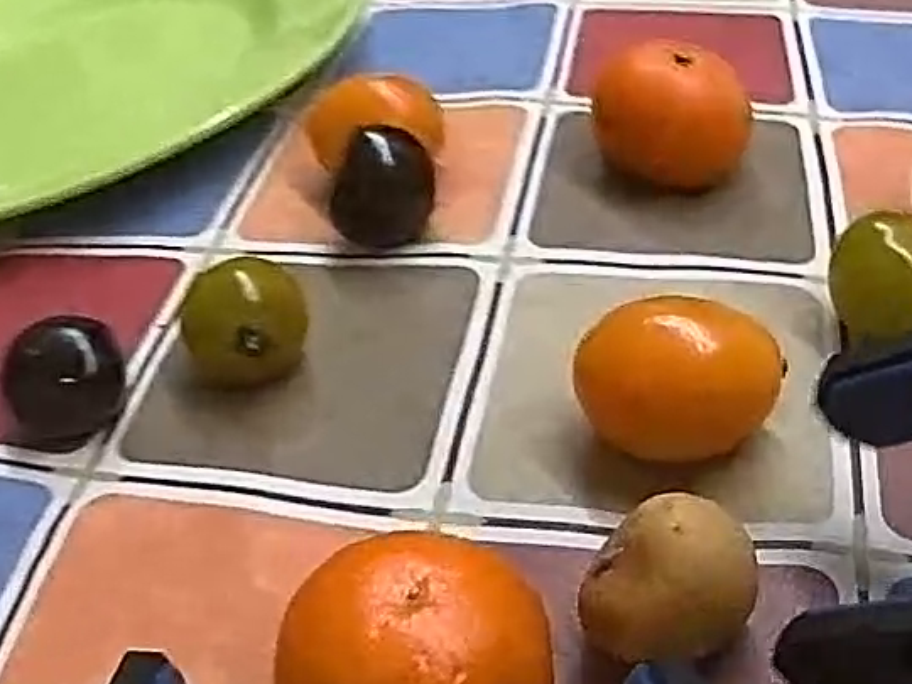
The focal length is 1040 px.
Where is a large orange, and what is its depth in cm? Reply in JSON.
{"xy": [418, 667], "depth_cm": 13.2}
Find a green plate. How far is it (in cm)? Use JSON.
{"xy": [80, 76], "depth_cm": 35.2}
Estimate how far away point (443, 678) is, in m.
0.132
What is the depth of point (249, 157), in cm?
29.1
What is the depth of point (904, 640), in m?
0.115
